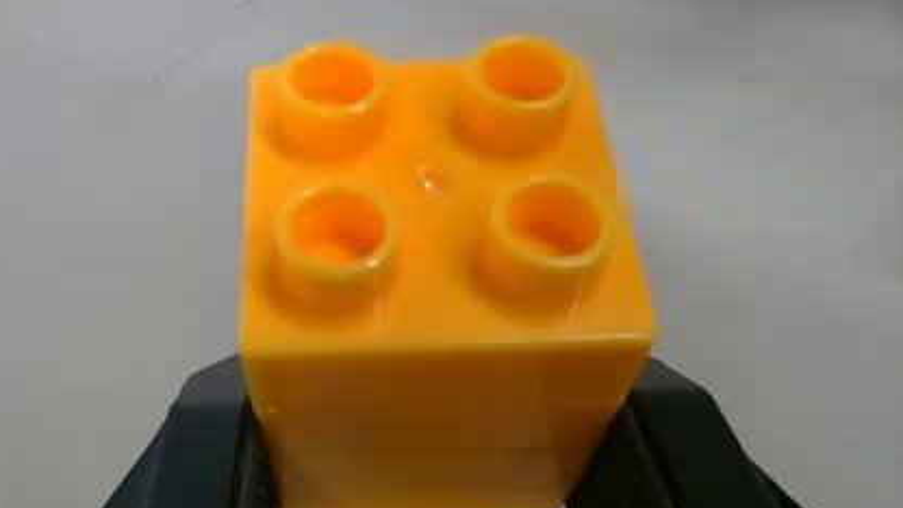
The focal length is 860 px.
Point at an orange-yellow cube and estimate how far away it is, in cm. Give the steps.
Location: (448, 305)
Edges: (241, 286), (640, 272)
Size in the image = sqrt((640 - 241)^2 + (286 - 272)^2) = 399 px
Actual size ≈ 3.4 cm
Distance from the camera = focal length * actual size / size in the image = 860 * 3.4 / 399 = 7.3 cm
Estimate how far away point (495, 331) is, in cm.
6.9
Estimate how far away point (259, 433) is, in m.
0.080
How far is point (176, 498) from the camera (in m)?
0.069
